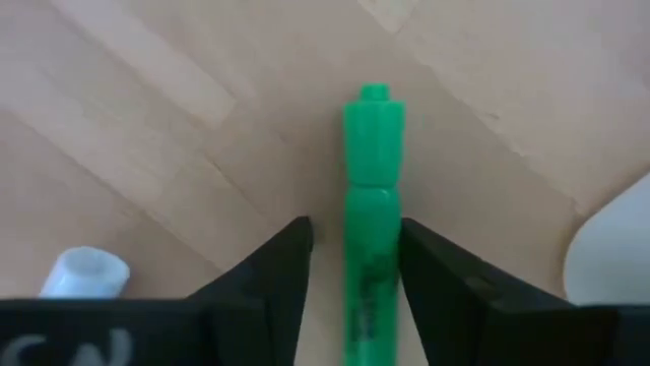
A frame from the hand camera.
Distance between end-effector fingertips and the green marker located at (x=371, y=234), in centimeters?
1.6cm
